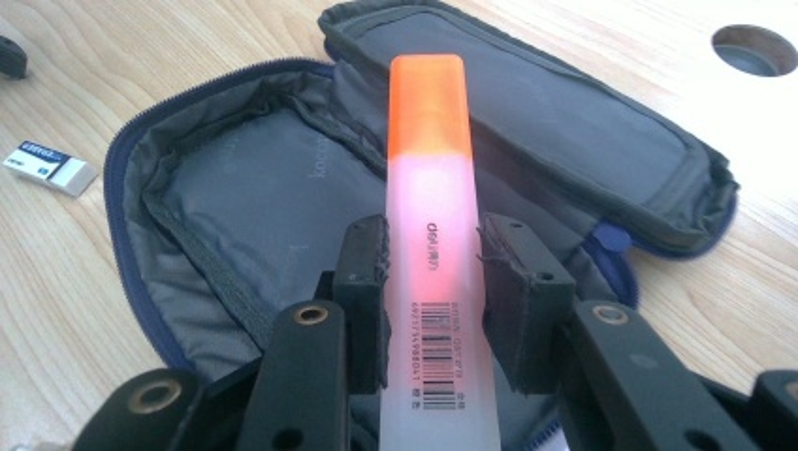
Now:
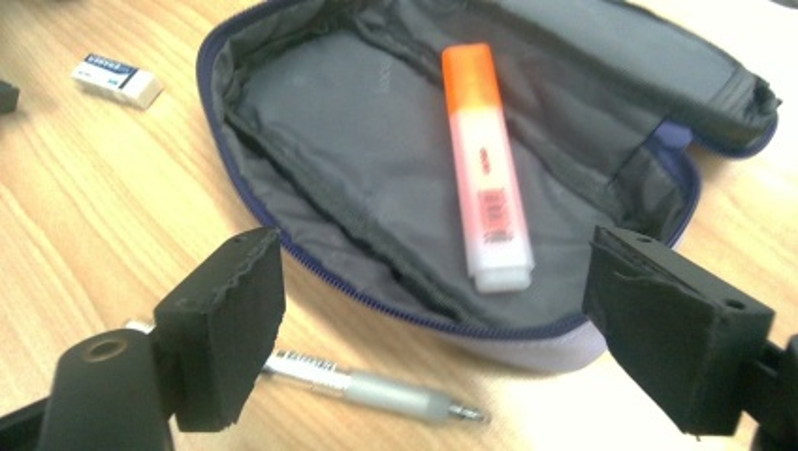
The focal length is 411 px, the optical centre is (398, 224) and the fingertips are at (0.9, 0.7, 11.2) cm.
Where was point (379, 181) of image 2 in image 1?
[300, 278]
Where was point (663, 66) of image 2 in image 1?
[603, 157]
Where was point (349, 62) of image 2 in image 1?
[285, 146]
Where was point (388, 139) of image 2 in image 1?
[317, 231]
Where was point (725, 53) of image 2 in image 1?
[679, 133]
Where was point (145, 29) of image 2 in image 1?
[91, 109]
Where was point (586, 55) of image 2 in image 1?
[517, 149]
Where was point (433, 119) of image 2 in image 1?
[369, 208]
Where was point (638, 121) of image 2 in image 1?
[577, 220]
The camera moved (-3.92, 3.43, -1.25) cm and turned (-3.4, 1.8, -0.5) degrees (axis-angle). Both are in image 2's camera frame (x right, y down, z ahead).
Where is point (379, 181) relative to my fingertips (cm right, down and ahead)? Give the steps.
In image 1: (300, 278)
Lens distortion: small
Without the rotation = (300, 278) rotated by (3.4, -1.8, 0.5) degrees = (287, 253)
Shift in x = 287 - 379 = -92 px
Pixels from centre = 287 - 398 = -111 px
Depth = (focal length * move right - pixels from centre * move ahead) / shift = (411 * (-3.92) - (-111) * (-1.25)) / (-92) = (-1611.12 - 138.75) / (-92) = -1749.87 / (-92) = 19.0 cm
Right of the camera = (x - centre x) * depth / focal length = (379 - 398) * 19.0 / 411 = -0.9 cm
Down from the camera = (y - centre y) * depth / focal length = (181 - 224) * 19.0 / 411 = -2.0 cm
From the fingertips = (right, down, depth) - fingertips = (-0.9, -2.0, 19.0) - (0.9, 0.7, 11.2) = (-1.8, -2.7, 7.8) cm
Between the fingers? no
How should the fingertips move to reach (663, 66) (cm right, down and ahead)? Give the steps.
In image 1: (603, 157)
Lens distortion: small
Without the rotation = (603, 157) rotated by (3.4, -1.8, 0.5) degrees = (590, 135)
Shift in x = 590 - 663 = -73 px
Pixels from centre = 590 - 398 = 192 px
Depth = (focal length * move right - pixels from centre * move ahead) / shift = (411 * (-3.92) - 192 * (-1.25)) / (-73) = (-1611.12 - (-240)) / (-73) = -1371.12 / (-73) = 18.8 cm
Right of the camera ≈ 12.3 cm
Down from the camera ≈ -7.3 cm
From the fingertips = (right, down, depth) - fingertips = (12.3, -7.3, 18.8) - (0.9, 0.7, 11.2) = (11.4, -8.0, 7.6) cm
Between the fingers? no
